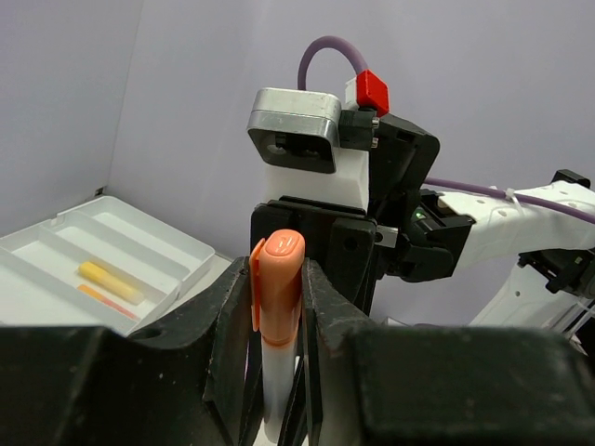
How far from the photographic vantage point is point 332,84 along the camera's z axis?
0.688m

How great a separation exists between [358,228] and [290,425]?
3.79 inches

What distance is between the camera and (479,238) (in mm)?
320

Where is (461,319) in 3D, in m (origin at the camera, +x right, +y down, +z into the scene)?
(0.384, 0.208, 0.815)

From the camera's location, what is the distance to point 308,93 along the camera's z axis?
16.8cm

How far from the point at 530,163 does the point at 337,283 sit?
2.119 feet

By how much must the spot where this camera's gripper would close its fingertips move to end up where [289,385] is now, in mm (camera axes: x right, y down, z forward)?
(5, 56, 17)

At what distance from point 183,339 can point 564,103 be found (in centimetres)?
76.4

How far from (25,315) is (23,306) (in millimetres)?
18

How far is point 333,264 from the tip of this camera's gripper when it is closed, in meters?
0.043

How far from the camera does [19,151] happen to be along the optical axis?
615 millimetres

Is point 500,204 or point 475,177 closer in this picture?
point 500,204

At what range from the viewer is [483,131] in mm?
657

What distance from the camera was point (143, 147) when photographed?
2.731 feet

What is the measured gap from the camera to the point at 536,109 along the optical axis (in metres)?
0.625

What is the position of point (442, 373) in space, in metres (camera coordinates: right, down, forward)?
(0.013, 0.013, 0.032)

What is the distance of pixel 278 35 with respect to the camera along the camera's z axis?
0.684 metres

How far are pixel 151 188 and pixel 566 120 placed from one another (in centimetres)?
84.7

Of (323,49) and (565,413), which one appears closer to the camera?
(565,413)

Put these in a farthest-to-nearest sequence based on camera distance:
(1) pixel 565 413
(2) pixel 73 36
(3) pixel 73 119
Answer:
(3) pixel 73 119 → (2) pixel 73 36 → (1) pixel 565 413

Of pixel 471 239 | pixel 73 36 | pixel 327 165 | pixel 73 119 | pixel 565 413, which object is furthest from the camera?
pixel 73 119

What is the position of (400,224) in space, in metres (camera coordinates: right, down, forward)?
(0.084, -0.002, 0.281)

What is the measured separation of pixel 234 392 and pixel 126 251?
659 mm

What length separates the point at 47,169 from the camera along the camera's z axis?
69.0 cm

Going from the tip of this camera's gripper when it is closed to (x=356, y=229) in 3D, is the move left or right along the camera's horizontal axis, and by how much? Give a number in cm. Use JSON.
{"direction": "right", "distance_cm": 3.7}

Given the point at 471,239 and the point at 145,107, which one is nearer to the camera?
the point at 471,239

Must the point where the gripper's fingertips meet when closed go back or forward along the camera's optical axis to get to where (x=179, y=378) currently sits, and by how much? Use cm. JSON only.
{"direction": "back", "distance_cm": 9.3}
